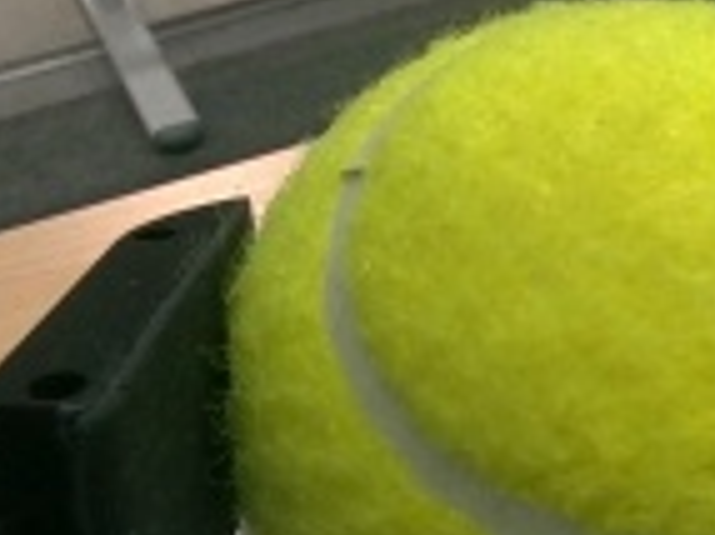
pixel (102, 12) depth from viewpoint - 1.819 metres
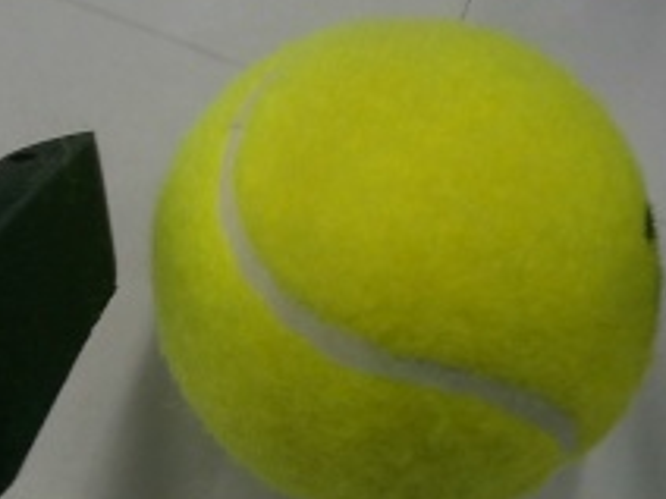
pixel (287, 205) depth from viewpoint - 0.069 metres
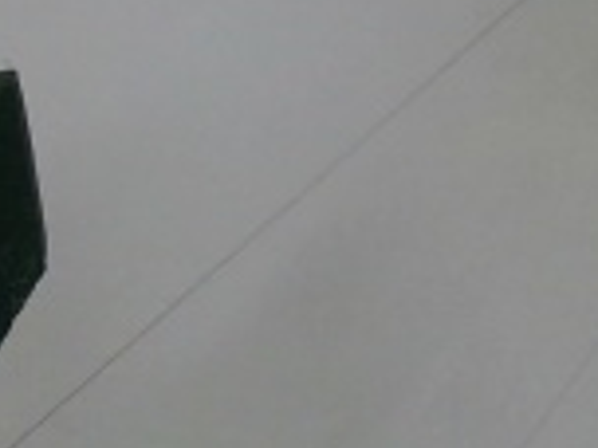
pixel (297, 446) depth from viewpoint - 0.210 metres
